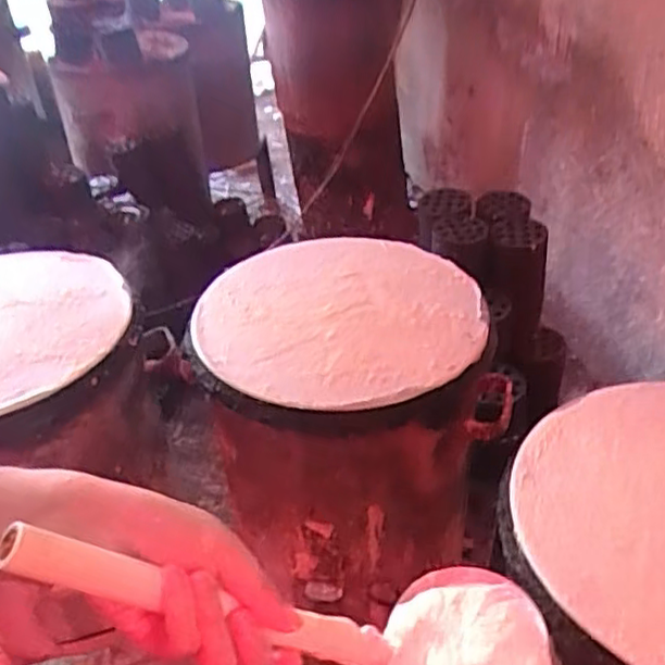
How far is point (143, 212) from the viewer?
1847 mm

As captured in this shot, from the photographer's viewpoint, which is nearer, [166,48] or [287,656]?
[287,656]

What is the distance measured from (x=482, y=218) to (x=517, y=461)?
2.389 feet

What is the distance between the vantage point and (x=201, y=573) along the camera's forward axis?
1.161 feet

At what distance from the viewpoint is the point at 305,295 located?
3.260 feet

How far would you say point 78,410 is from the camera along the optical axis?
36.05 inches

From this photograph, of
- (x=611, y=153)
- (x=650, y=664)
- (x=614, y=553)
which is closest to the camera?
(x=650, y=664)

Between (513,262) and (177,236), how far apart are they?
955 mm

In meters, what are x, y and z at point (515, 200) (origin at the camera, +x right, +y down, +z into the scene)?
(0.353, -0.255, 1.415)

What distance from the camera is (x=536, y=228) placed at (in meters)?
1.35

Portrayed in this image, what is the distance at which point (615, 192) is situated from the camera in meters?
1.81

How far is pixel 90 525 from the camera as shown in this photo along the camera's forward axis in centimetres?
35.4

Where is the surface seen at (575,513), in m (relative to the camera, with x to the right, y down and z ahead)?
(0.235, 0.175, 0.710)

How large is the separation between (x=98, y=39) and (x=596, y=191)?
1331 millimetres

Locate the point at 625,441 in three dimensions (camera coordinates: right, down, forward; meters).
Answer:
(0.317, 0.118, 0.791)

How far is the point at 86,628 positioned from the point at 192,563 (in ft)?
3.05

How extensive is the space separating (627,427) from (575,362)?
1.34m

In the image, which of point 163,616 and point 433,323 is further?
point 433,323

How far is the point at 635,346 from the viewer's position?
1861 millimetres

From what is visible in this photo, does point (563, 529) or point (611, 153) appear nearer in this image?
point (563, 529)

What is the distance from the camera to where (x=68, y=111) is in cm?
201.3

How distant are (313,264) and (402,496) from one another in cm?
35.0

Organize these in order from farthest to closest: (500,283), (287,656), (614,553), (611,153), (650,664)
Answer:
(611,153)
(500,283)
(614,553)
(650,664)
(287,656)
